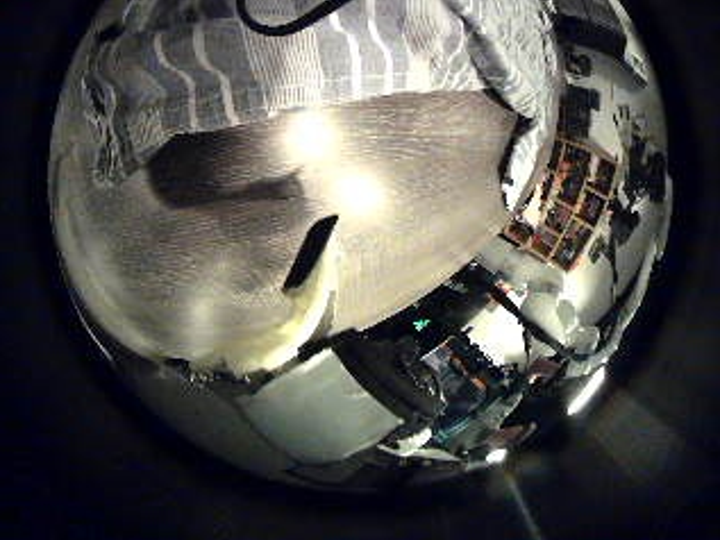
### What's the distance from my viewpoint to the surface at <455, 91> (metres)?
The surface at <455, 91> sits about 0.060 m away.

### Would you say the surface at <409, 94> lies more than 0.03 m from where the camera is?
Yes

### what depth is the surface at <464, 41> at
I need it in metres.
It's roughly 0.020 m from the lens.

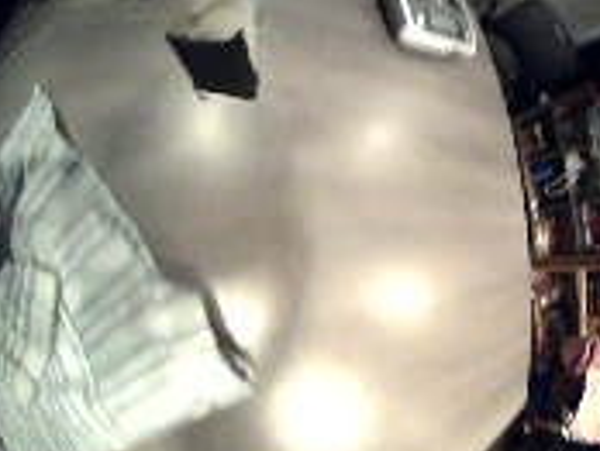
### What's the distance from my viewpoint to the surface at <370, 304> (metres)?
The surface at <370, 304> sits about 0.269 m away.

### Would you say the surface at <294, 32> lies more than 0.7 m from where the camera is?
No

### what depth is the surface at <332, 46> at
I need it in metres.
It's roughly 0.310 m from the lens.

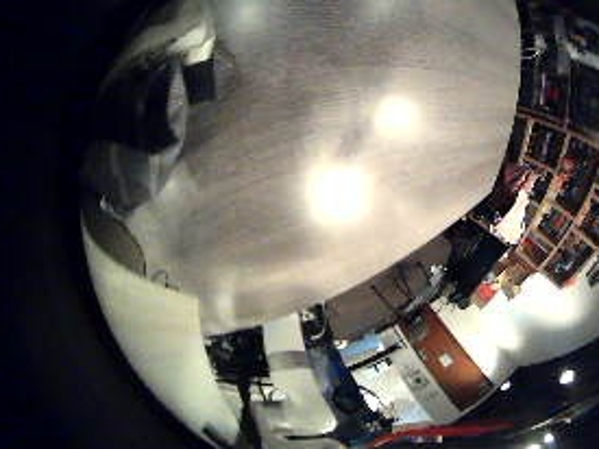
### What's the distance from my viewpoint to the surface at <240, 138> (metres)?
The surface at <240, 138> sits about 0.119 m away.

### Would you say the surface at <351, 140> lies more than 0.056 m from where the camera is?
Yes

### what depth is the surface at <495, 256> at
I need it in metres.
It's roughly 0.997 m from the lens.

